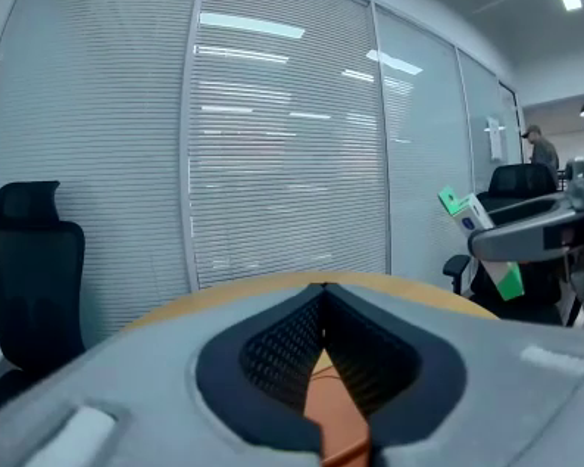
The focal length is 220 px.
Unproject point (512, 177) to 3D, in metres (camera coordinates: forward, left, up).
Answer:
(0.833, -1.197, 0.233)

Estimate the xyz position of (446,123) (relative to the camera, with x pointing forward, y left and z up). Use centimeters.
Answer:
(140.2, -128.2, 86.9)

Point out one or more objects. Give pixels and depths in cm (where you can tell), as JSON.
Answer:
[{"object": "container", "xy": [340, 423]}, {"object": "held package", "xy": [503, 276], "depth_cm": 14.3}]

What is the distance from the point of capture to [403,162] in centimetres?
129.7

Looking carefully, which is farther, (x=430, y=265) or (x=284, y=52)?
(x=430, y=265)

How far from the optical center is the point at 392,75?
1.14 metres

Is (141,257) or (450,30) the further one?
(450,30)

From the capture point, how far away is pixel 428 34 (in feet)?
3.91

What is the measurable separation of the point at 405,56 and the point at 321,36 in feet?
2.41

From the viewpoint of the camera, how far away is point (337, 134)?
110.4 centimetres

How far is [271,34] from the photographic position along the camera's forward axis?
86.3 cm

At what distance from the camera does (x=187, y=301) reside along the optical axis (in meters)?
0.80

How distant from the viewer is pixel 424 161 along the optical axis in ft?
4.49

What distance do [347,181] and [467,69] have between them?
201.0cm

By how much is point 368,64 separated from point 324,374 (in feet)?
5.05

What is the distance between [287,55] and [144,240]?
113.4 cm

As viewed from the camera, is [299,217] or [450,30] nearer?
[299,217]

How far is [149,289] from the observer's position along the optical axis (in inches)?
38.56
